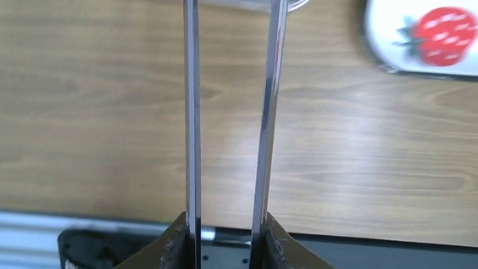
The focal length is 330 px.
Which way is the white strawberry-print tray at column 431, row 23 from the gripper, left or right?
Right.
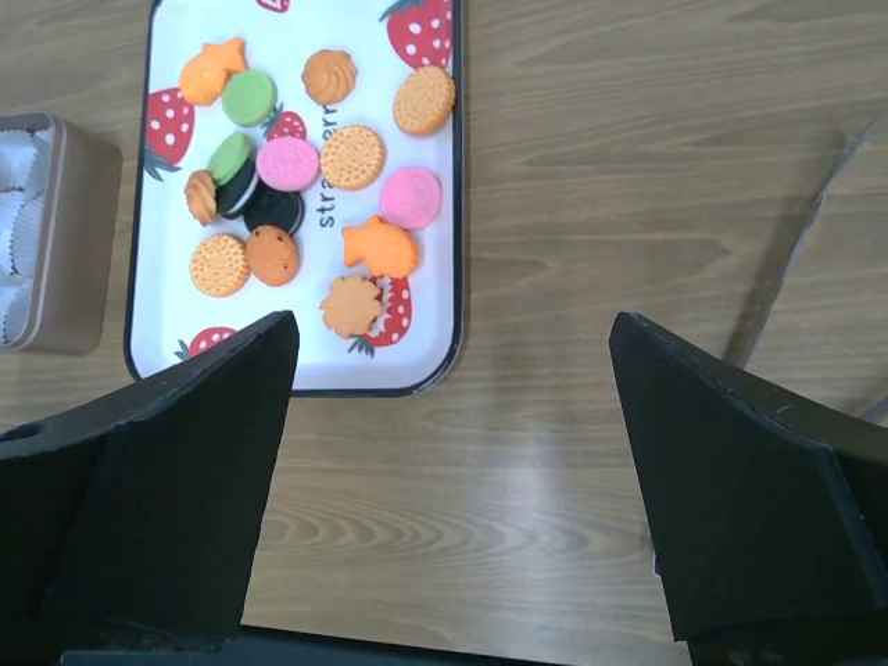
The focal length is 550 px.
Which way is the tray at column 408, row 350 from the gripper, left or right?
Left.
